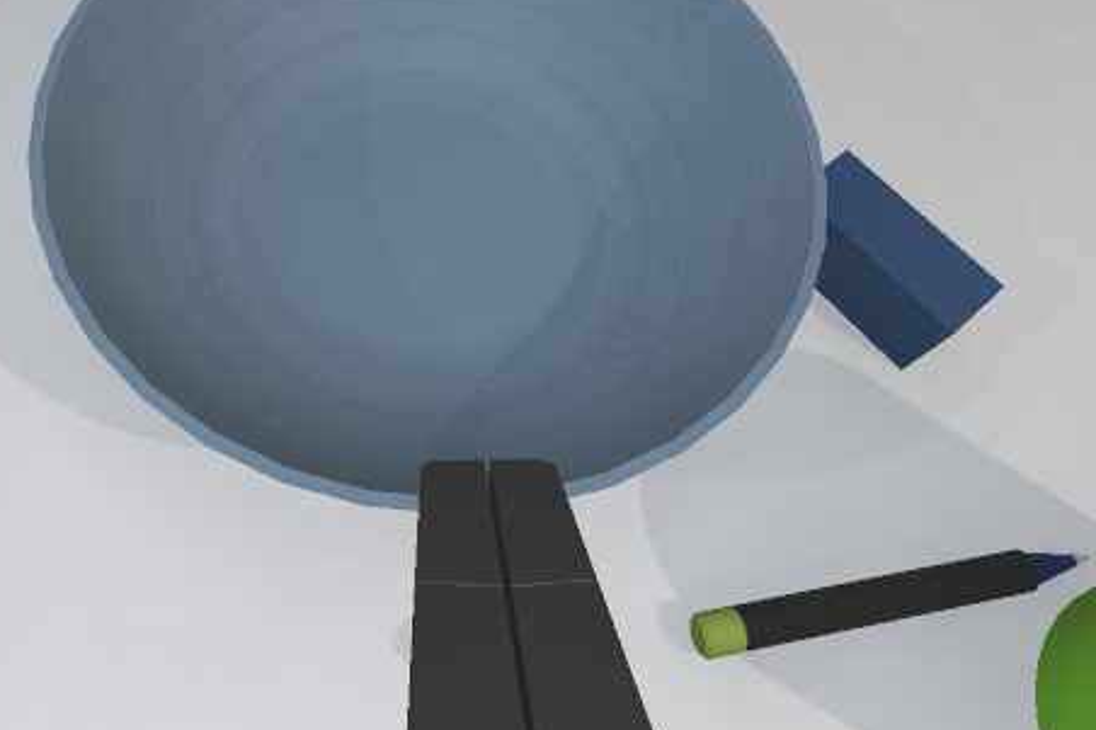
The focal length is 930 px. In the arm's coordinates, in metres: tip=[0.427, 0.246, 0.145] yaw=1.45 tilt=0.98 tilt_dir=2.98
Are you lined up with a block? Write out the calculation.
Block: pixel (893, 267)
Spot straight below the gripper: (400, 632)
Error right in the image ≈ 0.127 m
Error up in the image ≈ 0.086 m
Image right, in the arm's axes = (cos(yaw), sin(yaw)) = (cos(1.45), sin(1.45)) = (0.121, 0.993)
Image up, in the arm's axes = (-sin(yaw), cos(yaw)) = (-0.993, 0.121)
Move = error right * image right + error up * image up = 0.127 * (0.121, 0.993) + 0.086 * (-0.993, 0.121) = (-0.070, 0.137) m
New position = tip + move = (0.427, 0.246) + (-0.070, 0.137) = (0.357, 0.383) m
Length of the move = sqrt((-0.070)^2 + 0.137^2) = 0.154 m
Lined up (within 0.02 m)? 0.154 >= 0.02, so no
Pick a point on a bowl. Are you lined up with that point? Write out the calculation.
Bowl: pixel (427, 178)
Spot straight below the gripper: (400, 632)
Error right in the image ≈ 0.007 m
Error up in the image ≈ 0.122 m
Image right, in the arm's axes = (cos(yaw), sin(yaw)) = (cos(1.45), sin(1.45)) = (0.121, 0.993)
Image up, in the arm's axes = (-sin(yaw), cos(yaw)) = (-0.993, 0.121)
Move = error right * image right + error up * image up = 0.007 * (0.121, 0.993) + 0.122 * (-0.993, 0.121) = (-0.120, 0.022) m
New position = tip + move = (0.427, 0.246) + (-0.120, 0.022) = (0.307, 0.268) m
Length of the move = sqrt((-0.120)^2 + 0.022^2) = 0.122 m
Lined up (within 0.02 m)? 0.122 >= 0.02, so no
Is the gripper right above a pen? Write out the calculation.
Pen: pixel (874, 600)
Spot straight below the gripper: (400, 632)
Error right in the image ≈ 0.109 m
Error up in the image ≈ 0.006 m
Image right, in the arm's axes = (cos(yaw), sin(yaw)) = (cos(1.45), sin(1.45)) = (0.121, 0.993)
Image up, in the arm's axes = (-sin(yaw), cos(yaw)) = (-0.993, 0.121)
Move = error right * image right + error up * image up = 0.109 * (0.121, 0.993) + 0.006 * (-0.993, 0.121) = (0.007, 0.109) m
New position = tip + move = (0.427, 0.246) + (0.007, 0.109) = (0.434, 0.355) m
Length of the move = sqrt(0.007^2 + 0.109^2) = 0.109 m
Lined up (within 0.02 m)? 0.109 >= 0.02, so no
